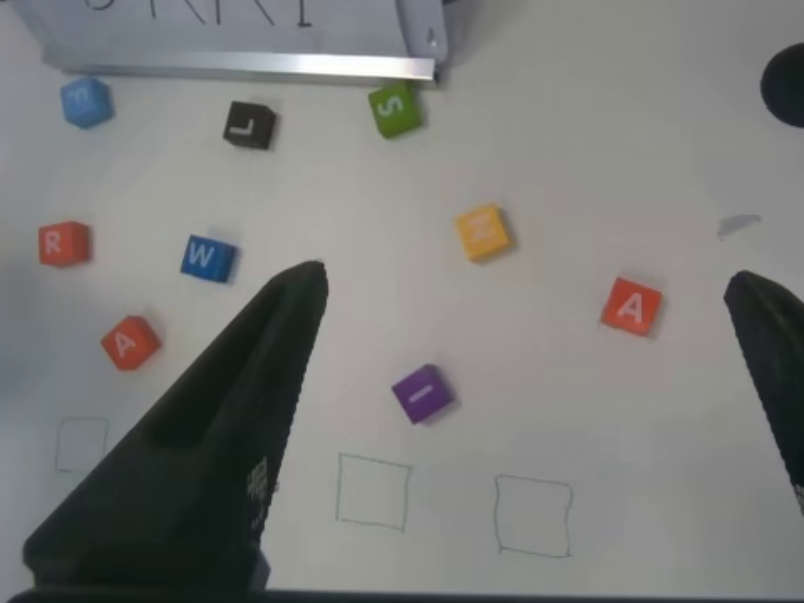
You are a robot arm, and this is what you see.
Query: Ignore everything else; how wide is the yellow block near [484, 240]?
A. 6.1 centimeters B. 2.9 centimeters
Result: B. 2.9 centimeters
